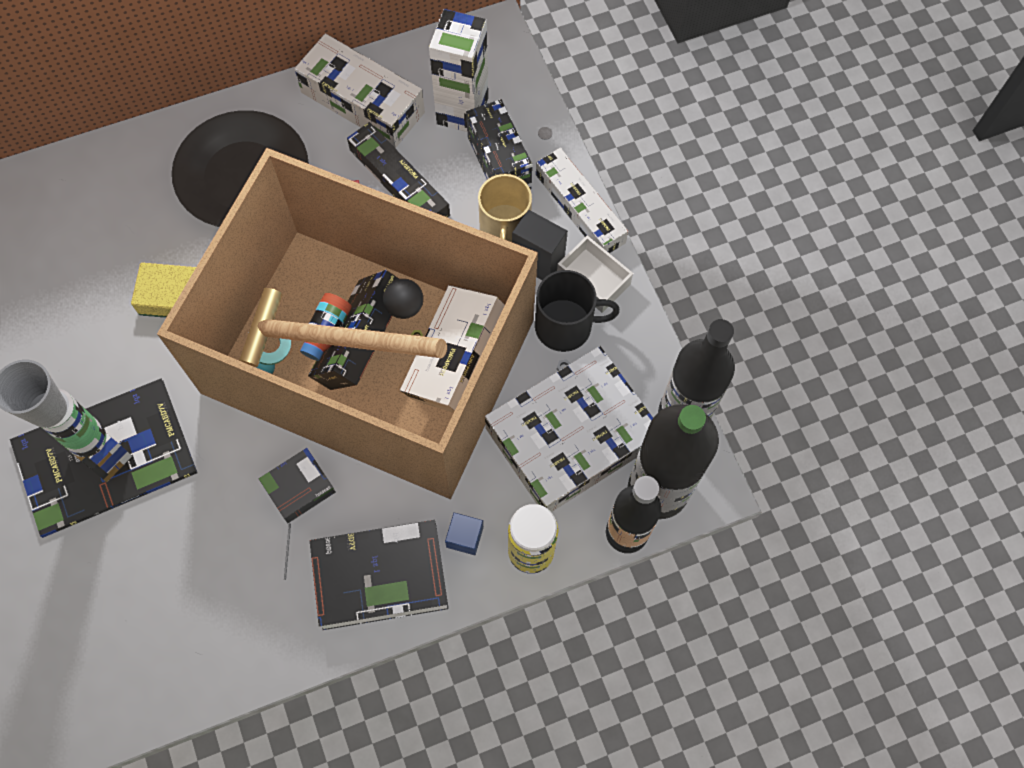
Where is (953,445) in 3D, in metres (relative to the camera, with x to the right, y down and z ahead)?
(0.975, 0.136, 2.486)

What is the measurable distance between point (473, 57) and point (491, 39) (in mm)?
263

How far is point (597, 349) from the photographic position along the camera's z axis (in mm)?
1605

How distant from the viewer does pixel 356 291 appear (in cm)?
165.4

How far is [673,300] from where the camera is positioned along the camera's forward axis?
2.607m

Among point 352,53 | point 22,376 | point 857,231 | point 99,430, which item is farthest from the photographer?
point 857,231

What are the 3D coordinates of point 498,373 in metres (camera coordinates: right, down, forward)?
(-0.019, -0.015, 1.556)

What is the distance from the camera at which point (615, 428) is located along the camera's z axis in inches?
61.54

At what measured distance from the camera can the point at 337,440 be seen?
5.076ft

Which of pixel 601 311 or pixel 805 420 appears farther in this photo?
pixel 805 420

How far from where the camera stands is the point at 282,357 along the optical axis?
1.601 m

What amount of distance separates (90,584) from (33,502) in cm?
14.5

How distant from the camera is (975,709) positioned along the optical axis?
90.03 inches

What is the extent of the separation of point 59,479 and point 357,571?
449 millimetres

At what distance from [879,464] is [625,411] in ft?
3.659

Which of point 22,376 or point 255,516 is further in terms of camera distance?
point 255,516

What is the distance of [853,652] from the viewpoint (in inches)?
91.56
